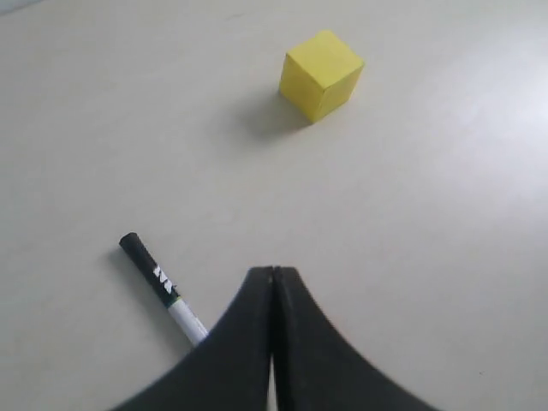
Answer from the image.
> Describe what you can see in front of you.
I'm looking down at a plain, pale surface with a yellow cube near the top and a black-and-white marker lying toward the lower left. The dark fingers of my gripper reach in from the bottom edge, covering one end of the marker.
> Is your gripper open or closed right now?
My gripper looks closed, with its two dark fingers nearly touching.
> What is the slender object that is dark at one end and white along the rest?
A marker
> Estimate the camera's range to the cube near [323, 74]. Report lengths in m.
0.440m
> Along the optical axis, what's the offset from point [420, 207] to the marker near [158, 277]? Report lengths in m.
-0.066m
